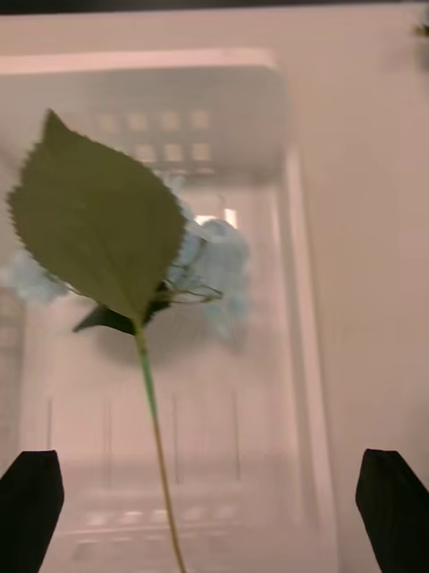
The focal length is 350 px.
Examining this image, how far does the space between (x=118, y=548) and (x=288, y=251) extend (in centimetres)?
28.1

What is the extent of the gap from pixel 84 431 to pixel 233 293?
176 millimetres

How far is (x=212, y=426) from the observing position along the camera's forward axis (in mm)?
300

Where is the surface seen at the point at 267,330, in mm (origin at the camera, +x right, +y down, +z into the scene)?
(50, 40, 318)

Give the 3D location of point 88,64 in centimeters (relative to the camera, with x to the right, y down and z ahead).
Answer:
(-8.5, -15.3, 23.9)

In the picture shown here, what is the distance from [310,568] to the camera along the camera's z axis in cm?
28.2

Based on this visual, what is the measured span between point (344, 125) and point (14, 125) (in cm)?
31.2

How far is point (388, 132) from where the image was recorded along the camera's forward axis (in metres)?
0.364

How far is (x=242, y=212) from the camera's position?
1.116 ft

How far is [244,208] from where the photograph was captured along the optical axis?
13.42 inches

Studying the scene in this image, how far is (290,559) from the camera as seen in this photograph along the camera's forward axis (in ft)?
0.940

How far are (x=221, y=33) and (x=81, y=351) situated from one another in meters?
0.370

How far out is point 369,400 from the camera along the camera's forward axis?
312 millimetres

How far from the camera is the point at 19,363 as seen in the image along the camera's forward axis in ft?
0.976

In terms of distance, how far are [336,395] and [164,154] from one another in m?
0.266

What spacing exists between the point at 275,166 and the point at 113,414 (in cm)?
27.0

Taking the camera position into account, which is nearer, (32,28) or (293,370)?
(293,370)

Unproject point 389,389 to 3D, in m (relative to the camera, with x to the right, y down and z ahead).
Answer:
(0.160, 0.092, 0.314)

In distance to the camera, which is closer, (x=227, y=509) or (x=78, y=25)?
(x=227, y=509)

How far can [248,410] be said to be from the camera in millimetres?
303

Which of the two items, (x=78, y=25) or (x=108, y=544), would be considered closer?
(x=108, y=544)
